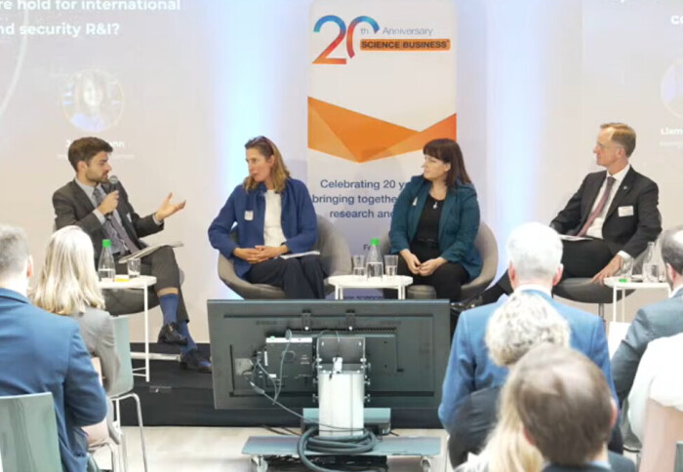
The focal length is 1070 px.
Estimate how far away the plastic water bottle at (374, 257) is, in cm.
667.2
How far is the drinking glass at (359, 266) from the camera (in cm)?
677.7
